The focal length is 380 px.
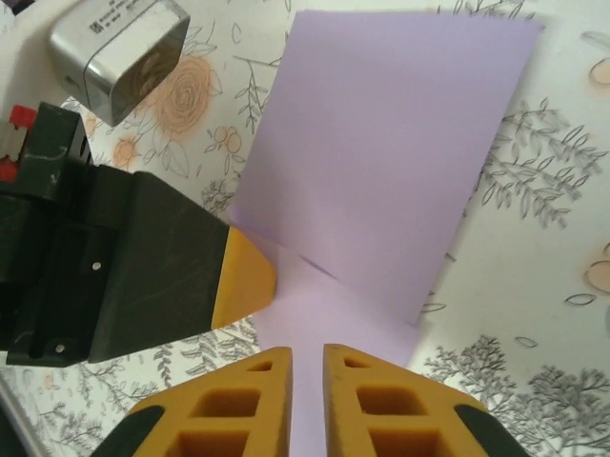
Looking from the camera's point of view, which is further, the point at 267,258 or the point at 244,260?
the point at 267,258

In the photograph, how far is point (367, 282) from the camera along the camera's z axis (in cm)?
14.1

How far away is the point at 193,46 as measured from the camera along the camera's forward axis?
0.654 ft

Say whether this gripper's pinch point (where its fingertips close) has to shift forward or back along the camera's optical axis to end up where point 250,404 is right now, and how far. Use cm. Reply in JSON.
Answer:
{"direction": "back", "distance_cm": 2.1}

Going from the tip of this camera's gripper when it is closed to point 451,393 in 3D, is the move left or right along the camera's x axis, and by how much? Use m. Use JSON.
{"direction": "right", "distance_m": 0.026}

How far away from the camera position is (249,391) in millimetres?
72

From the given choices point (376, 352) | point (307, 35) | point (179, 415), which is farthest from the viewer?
point (307, 35)

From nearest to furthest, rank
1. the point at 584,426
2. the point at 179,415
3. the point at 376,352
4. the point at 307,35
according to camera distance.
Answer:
the point at 179,415 → the point at 584,426 → the point at 376,352 → the point at 307,35

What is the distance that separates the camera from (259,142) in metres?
0.172

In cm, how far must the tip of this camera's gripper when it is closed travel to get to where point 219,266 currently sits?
5.0

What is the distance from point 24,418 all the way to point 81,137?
0.281m

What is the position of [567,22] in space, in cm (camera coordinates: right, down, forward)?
(7.9, -6.2, 11.2)

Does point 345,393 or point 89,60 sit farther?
point 89,60

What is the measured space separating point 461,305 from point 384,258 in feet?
0.100

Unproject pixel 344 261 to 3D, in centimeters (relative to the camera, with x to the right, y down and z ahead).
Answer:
(1.5, 1.3, 14.7)

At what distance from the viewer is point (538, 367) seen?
4.39 inches

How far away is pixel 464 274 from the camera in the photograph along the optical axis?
0.124 metres

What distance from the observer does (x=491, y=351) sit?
0.388ft

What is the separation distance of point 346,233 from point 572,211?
73 mm

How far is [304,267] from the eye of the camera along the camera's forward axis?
0.156 m

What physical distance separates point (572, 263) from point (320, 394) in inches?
3.92

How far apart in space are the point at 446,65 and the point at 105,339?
141 millimetres

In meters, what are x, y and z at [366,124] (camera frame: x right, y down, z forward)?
(0.023, -0.040, 0.145)

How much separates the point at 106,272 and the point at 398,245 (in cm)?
9.8

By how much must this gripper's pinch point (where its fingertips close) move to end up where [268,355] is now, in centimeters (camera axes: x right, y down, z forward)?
(-0.9, -0.5, -0.9)

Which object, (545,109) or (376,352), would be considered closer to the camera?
(545,109)

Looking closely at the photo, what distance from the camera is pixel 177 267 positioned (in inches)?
4.72
